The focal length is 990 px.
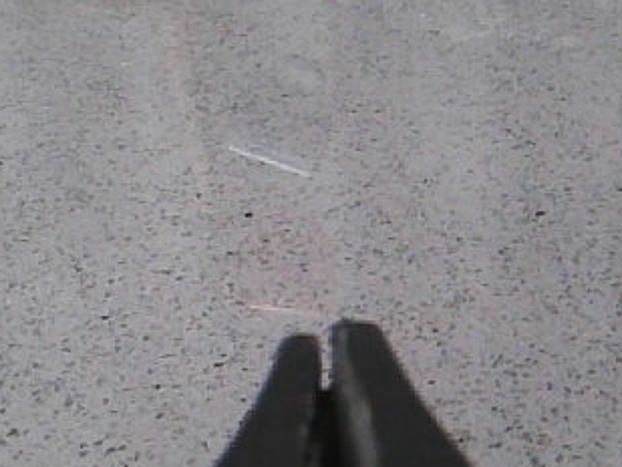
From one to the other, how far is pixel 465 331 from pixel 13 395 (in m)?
0.148

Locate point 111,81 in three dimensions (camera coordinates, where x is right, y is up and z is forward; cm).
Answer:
(-9.9, 7.6, 49.0)

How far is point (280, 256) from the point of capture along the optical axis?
37.1 centimetres

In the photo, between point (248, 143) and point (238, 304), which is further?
point (248, 143)

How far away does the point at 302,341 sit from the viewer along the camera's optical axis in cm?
11.0

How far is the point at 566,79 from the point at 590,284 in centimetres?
14.7

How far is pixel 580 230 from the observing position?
0.371 m

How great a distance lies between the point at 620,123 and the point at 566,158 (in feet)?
0.124

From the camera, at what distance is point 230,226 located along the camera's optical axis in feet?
1.273

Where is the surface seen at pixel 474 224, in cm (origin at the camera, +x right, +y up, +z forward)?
(6.2, 0.4, 37.9)

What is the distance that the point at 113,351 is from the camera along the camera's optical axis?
1.109ft

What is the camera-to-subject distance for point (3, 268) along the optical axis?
1.238ft

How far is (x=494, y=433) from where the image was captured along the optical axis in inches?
11.80

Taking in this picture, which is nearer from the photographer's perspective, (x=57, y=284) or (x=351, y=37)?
(x=57, y=284)

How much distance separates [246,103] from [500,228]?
14.8 cm

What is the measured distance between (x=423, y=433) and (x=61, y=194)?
1.131ft

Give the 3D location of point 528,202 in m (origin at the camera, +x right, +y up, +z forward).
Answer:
(0.085, 0.012, 0.388)

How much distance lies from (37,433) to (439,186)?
18.0cm

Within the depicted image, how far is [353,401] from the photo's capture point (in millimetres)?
96

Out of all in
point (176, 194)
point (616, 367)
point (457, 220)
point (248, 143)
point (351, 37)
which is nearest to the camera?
point (616, 367)

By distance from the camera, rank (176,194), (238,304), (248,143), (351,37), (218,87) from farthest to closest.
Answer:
(351,37) > (218,87) > (248,143) > (176,194) > (238,304)

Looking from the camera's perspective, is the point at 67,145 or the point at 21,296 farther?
the point at 67,145

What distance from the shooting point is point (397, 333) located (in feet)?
1.102
